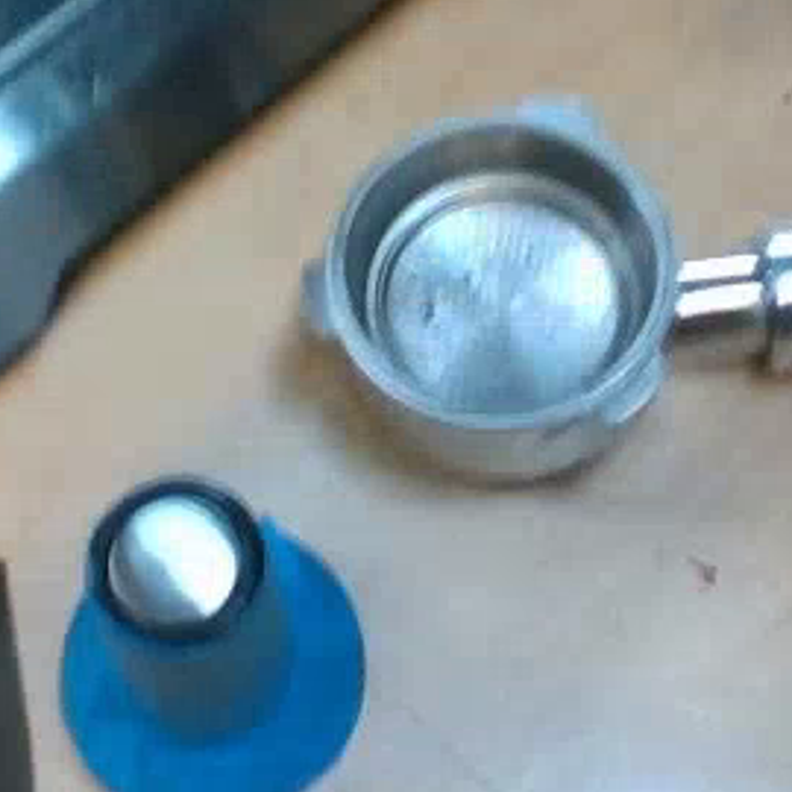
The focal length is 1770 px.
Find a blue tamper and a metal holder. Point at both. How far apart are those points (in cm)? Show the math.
Blue tamper: at (209, 652), depth ≈ 24.2 cm
Metal holder: at (503, 294), depth ≈ 31.6 cm
Gap across the image ≈ 6.4 cm
Depth gap = 31.6 - 24.2 = 7.4 cm
Straight-line distance = sqrt(gap across the image^2 + depth gap^2) = sqrt(6.4^2 + 7.4^2) = 9.8 cm
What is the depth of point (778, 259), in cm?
31.7
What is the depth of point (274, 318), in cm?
33.6
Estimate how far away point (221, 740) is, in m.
0.279
